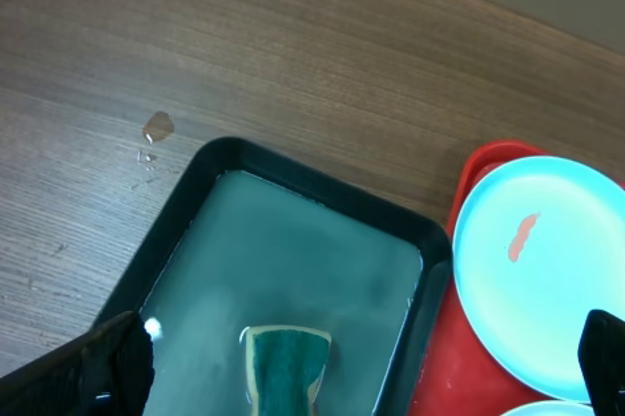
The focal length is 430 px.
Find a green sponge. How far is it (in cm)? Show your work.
Location: (287, 348)
Endpoints: (246, 373), (322, 373)
Size in pixels = 322 - 246 = 76 px
Physical size ≈ 4.7 cm
Distance = focal length · physical size / size in pixels = 430 · 4.7 / 76 = 26.6 cm
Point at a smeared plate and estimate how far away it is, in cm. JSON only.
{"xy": [588, 253], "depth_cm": 35.3}
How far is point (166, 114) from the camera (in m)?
0.335
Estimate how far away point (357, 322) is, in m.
0.302
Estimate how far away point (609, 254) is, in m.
0.355
